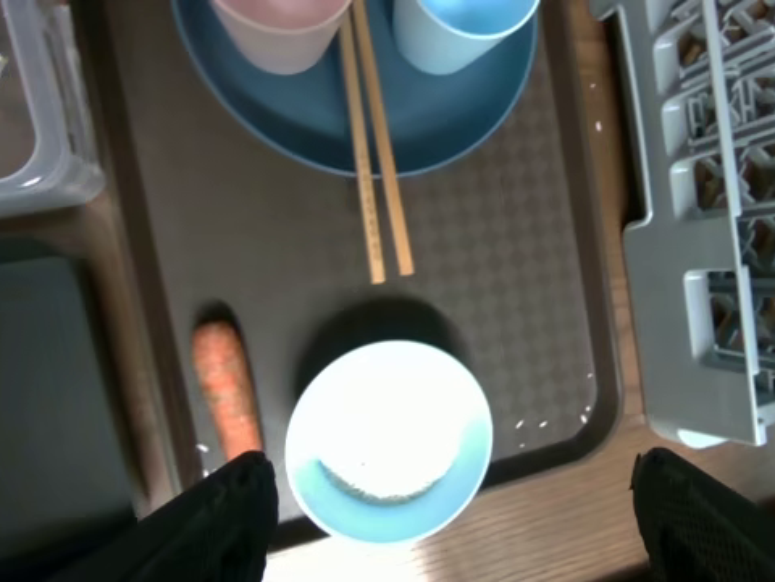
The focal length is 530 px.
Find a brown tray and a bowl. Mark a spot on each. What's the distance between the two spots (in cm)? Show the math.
Brown tray: pixel (244, 220), depth ≈ 31.6 cm
Bowl: pixel (394, 396), depth ≈ 33.3 cm
Gap in the image plane ≈ 14.1 cm
Depth gap = 33.3 − 31.6 = 1.7 cm
Distance = √(gap in the image plane² + depth gap²) = √(14.1² + 1.7²) = 14.2 cm
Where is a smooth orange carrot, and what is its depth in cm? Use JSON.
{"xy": [218, 356], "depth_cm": 29.0}
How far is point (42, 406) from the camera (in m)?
0.289
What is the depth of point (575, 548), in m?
0.392
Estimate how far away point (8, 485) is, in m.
0.286
